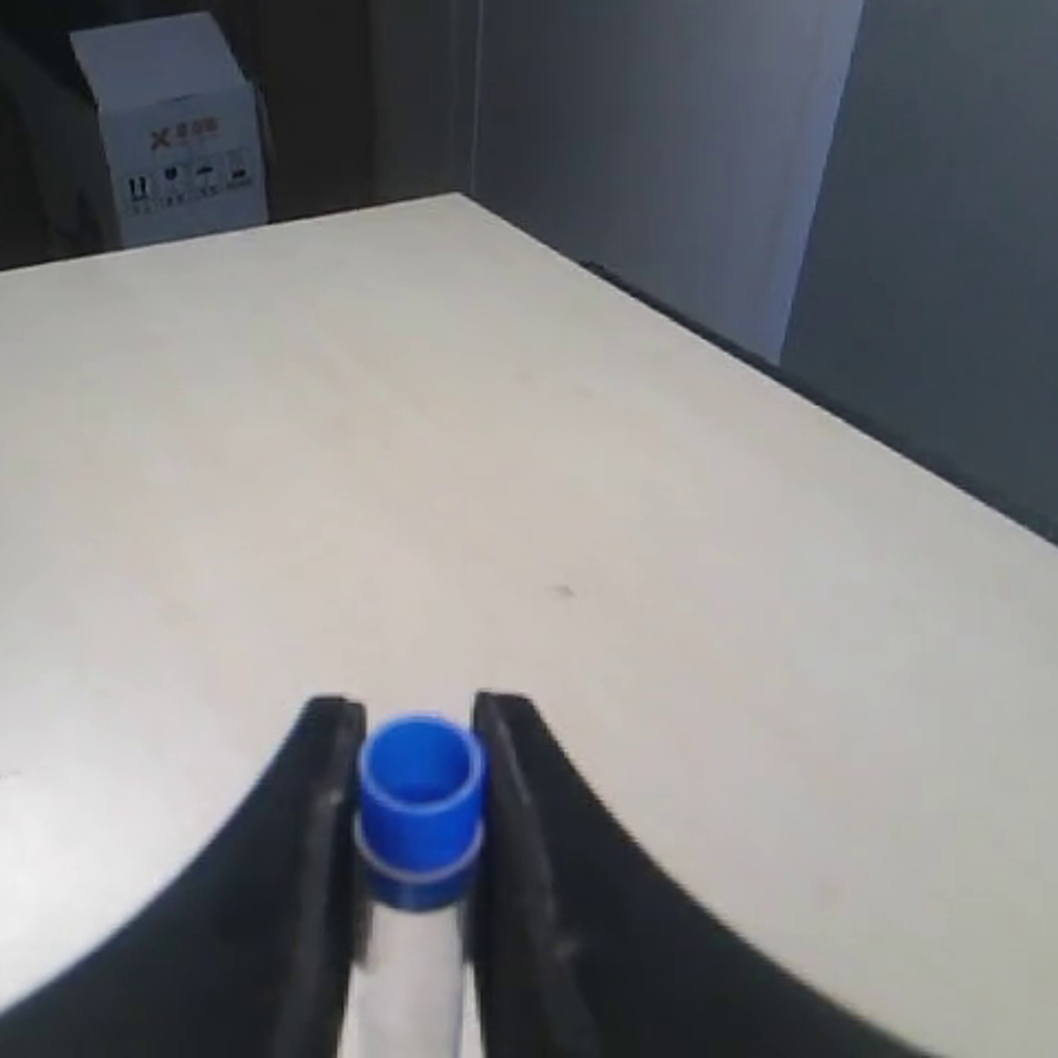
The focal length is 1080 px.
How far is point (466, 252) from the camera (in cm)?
71.6
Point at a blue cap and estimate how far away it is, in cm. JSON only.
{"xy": [419, 765], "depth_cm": 10.3}
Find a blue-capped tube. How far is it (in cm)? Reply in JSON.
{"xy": [419, 832], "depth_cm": 9.5}
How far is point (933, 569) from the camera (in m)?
0.445
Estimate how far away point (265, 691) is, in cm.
37.7
